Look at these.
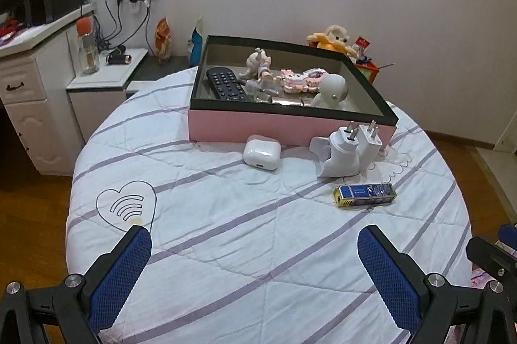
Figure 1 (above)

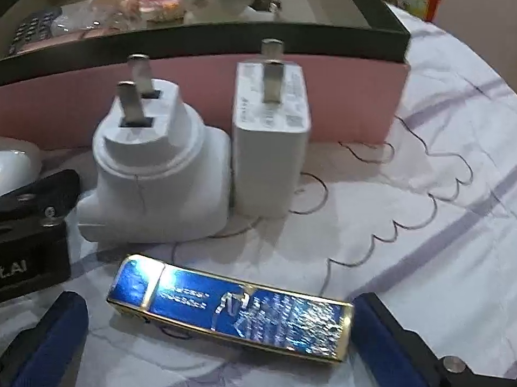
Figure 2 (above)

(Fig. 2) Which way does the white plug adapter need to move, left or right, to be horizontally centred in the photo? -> right
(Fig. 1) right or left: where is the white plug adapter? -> right
